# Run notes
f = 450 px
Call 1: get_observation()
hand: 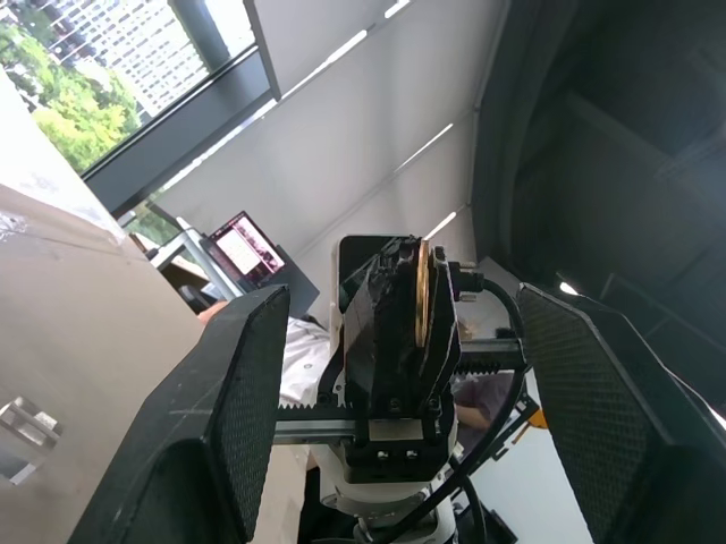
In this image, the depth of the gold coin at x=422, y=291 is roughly 5 inches.
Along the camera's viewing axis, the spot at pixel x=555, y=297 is 3 inches out.
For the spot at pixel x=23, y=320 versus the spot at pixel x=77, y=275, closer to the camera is the spot at pixel x=23, y=320.
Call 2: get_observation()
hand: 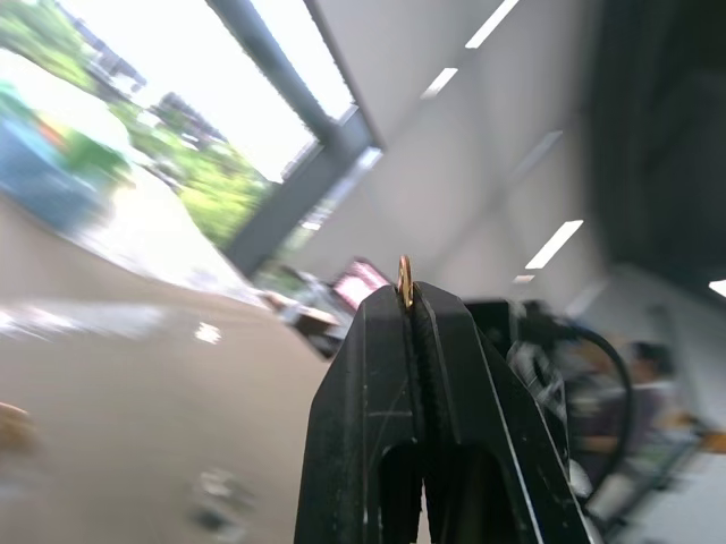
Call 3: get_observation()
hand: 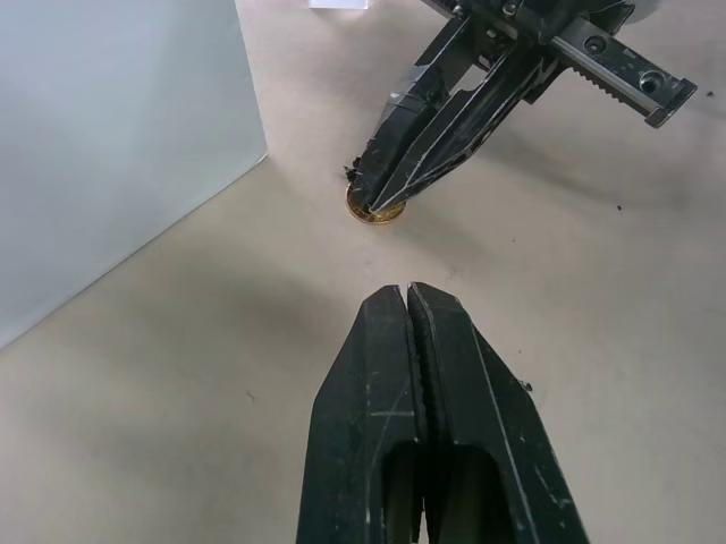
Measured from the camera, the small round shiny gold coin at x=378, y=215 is 6 inches away.
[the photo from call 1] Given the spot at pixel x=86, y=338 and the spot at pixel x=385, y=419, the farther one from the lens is the spot at pixel x=86, y=338.
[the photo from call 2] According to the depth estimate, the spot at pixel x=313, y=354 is 29 inches from the camera.
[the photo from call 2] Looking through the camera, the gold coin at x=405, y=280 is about 4 inches away.
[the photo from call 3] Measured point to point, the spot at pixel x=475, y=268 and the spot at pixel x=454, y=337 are 3 inches apart.
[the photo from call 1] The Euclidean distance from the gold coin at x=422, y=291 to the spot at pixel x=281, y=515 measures 15 inches.
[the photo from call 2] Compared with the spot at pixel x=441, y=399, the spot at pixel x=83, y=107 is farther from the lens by 15 inches.
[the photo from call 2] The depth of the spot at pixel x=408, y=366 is 3 inches.
